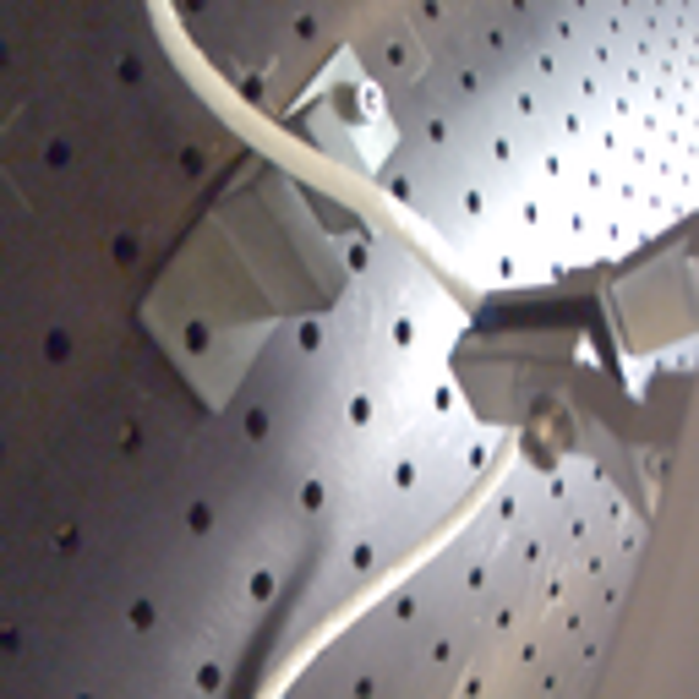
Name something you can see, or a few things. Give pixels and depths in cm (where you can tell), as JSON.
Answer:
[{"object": "fixture", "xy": [248, 275], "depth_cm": 14.8}, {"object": "cable", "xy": [357, 193]}]

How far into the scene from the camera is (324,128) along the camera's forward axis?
0.13 metres

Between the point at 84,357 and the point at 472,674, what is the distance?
6.53 inches

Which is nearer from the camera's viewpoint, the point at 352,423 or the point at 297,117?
the point at 297,117

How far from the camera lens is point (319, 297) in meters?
0.14

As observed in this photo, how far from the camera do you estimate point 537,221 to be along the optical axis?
22.8 centimetres

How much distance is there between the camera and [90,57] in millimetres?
125

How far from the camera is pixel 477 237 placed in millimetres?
206

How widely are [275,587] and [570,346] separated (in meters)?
0.10

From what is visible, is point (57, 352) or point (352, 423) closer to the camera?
point (57, 352)

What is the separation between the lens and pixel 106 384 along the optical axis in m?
0.13

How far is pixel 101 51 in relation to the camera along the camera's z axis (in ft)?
0.41

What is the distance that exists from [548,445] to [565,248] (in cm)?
15.7

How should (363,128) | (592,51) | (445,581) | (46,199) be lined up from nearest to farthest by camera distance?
(46,199) → (363,128) → (445,581) → (592,51)

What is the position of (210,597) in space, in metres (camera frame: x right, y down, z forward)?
(-0.039, 0.049, 0.146)

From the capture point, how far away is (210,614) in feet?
0.48

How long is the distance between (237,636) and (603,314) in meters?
0.11

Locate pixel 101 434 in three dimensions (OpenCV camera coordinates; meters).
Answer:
(-0.061, 0.015, 0.129)
